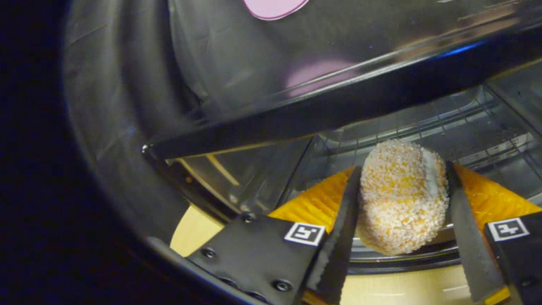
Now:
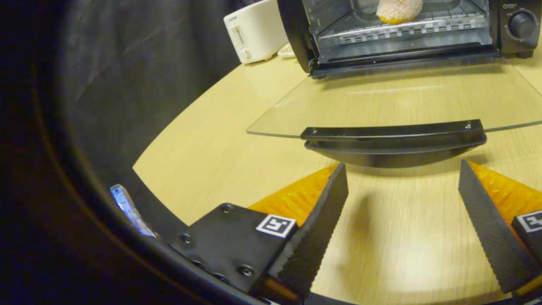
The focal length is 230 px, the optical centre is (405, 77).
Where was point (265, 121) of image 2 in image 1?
out of view
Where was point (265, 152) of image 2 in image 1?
out of view
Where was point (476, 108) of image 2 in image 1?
out of view
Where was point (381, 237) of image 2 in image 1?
out of view
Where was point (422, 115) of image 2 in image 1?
out of view
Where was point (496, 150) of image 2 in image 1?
out of view
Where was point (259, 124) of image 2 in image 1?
out of view
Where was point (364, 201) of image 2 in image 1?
out of view
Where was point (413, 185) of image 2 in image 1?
out of view
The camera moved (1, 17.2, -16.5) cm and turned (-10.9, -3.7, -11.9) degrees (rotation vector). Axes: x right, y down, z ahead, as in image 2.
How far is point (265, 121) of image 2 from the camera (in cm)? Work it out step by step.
Match in image 1: out of view, so can't triangulate
Depth by eye ≈ 27.1 cm
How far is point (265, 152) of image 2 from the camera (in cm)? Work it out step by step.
Match in image 1: out of view, so can't triangulate
Depth by eye ≈ 21.7 cm
